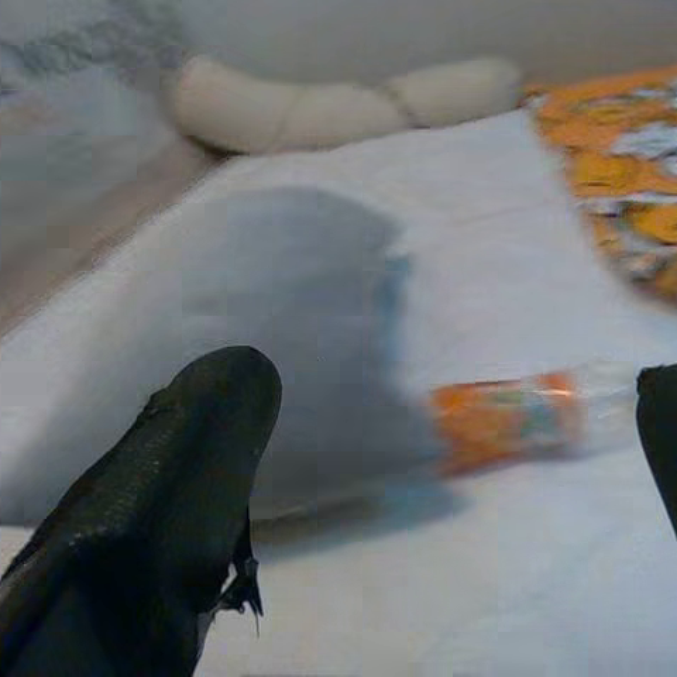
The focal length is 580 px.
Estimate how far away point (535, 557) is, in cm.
34.3
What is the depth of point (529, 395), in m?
0.378
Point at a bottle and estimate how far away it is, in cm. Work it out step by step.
Position in the image: (574, 412)
Endpoints: (532, 377), (544, 454)
Apparent size = √((544 - 532)² + (454 - 377)²) = 78 px
True size ≈ 5.3 cm
Depth = focal length × true size / apparent size = 580 × 5.3 / 78 = 39.4 cm
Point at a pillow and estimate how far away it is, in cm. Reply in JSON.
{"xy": [274, 271], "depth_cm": 38.6}
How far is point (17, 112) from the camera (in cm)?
85.0
